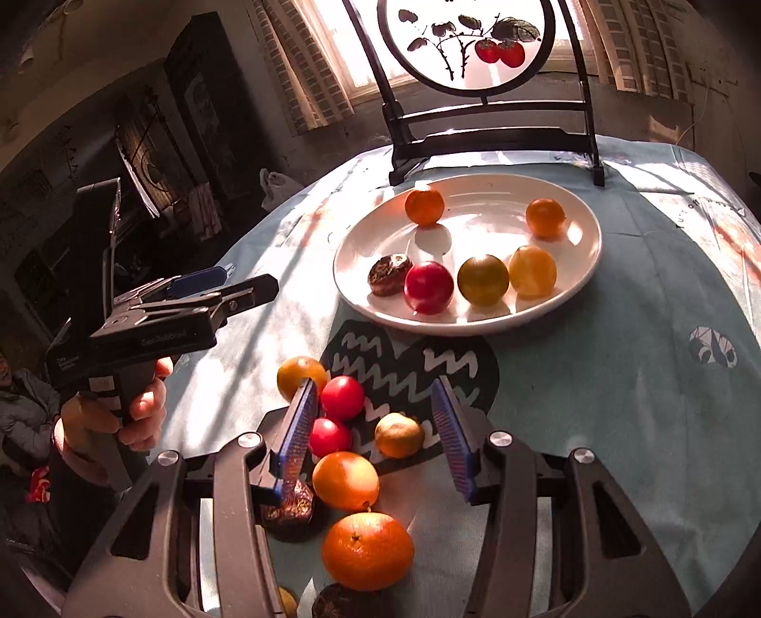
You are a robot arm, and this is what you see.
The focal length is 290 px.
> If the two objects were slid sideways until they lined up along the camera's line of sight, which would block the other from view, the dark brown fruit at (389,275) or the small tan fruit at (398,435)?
the small tan fruit
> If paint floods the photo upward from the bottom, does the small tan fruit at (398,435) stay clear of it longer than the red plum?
no
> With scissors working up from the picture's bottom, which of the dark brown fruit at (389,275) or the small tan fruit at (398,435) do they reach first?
the small tan fruit
